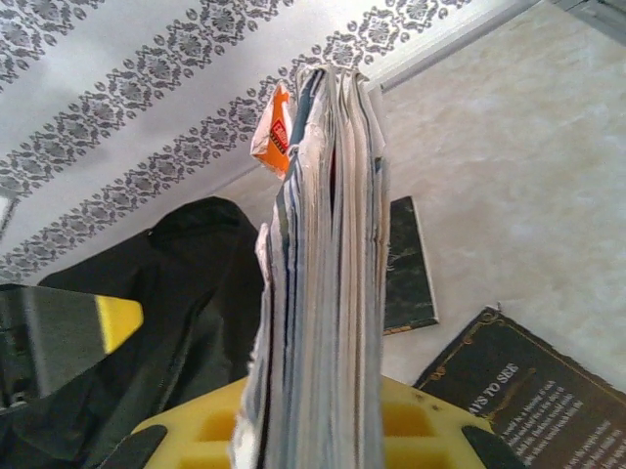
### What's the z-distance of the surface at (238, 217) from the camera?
0.448 m

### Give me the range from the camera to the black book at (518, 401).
0.269 m

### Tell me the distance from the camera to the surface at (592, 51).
0.423 m

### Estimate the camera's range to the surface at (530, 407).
0.264 m

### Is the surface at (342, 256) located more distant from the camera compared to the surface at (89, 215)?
Nope

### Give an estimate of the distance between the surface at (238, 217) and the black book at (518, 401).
0.325 m

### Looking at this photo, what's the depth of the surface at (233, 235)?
0.461 m

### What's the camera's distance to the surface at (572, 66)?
0.426 m

